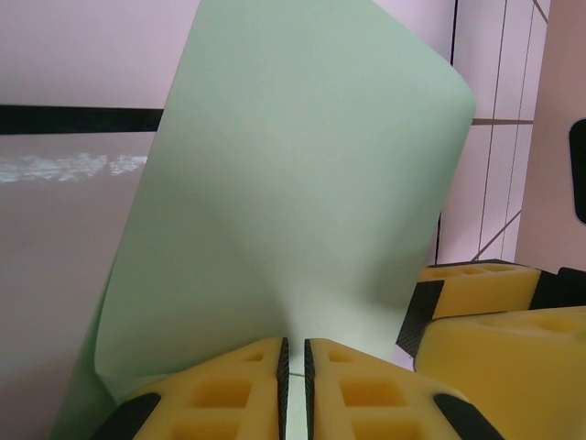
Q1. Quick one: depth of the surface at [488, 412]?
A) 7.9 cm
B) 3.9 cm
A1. A) 7.9 cm

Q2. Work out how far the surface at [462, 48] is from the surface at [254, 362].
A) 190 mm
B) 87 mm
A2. A) 190 mm

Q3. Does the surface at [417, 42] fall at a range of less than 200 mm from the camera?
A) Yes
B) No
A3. A) Yes

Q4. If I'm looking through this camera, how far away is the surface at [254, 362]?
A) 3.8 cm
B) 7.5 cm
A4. B) 7.5 cm

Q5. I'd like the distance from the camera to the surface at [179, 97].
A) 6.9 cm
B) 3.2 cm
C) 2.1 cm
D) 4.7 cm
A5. A) 6.9 cm

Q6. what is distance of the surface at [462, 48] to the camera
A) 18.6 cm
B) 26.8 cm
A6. A) 18.6 cm

